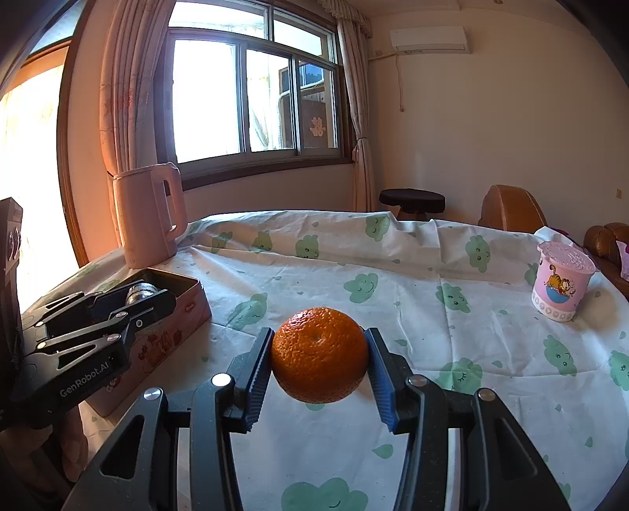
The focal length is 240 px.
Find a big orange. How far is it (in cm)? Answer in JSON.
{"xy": [319, 352], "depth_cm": 9.3}
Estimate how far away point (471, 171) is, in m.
1.826
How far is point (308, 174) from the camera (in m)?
1.812
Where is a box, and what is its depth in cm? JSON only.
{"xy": [156, 341], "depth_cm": 20.0}
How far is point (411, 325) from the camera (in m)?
0.244
